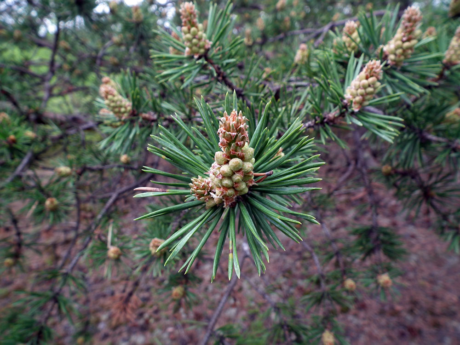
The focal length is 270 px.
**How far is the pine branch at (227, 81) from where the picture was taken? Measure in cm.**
Maybe 18.1 centimetres.

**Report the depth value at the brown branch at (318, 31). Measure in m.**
It's about 0.302 metres away.

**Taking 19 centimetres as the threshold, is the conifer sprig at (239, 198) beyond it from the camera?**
No

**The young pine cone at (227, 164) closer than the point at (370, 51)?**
Yes

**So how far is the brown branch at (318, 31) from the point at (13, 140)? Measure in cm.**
My estimate is 33.5 centimetres.

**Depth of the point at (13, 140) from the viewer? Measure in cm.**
It's roughly 25.4 centimetres from the lens.

